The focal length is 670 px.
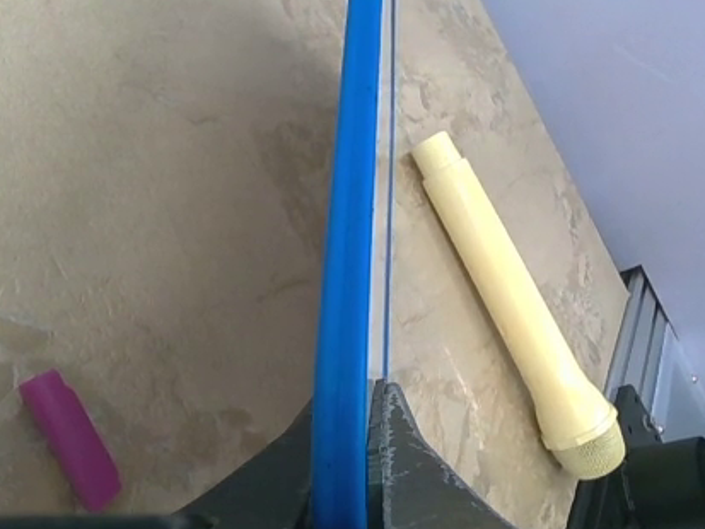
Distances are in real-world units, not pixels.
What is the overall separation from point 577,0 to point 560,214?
0.202 meters

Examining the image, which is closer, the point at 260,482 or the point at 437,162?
the point at 260,482

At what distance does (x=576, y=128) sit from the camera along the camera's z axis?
654 mm

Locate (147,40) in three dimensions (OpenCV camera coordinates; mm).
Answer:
(-83, -91, 281)

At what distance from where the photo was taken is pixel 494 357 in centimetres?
40.5

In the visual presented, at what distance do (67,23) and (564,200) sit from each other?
459 millimetres

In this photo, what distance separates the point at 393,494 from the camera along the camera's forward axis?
0.082 meters

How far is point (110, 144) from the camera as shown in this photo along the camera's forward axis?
0.815ft

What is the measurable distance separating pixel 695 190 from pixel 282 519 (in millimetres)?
660

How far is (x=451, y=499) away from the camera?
0.082 meters

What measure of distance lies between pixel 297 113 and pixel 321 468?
288mm

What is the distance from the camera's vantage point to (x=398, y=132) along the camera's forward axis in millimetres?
412

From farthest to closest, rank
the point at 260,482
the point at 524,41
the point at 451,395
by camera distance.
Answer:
the point at 524,41 > the point at 451,395 > the point at 260,482

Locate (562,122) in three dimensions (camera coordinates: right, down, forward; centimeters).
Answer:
(21.1, -14.3, 65.8)

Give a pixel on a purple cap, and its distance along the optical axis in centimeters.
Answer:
[70, 439], 19.3 centimeters

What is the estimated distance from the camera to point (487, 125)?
522 millimetres

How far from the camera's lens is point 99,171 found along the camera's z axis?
0.791 feet

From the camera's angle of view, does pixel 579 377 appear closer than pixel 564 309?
Yes
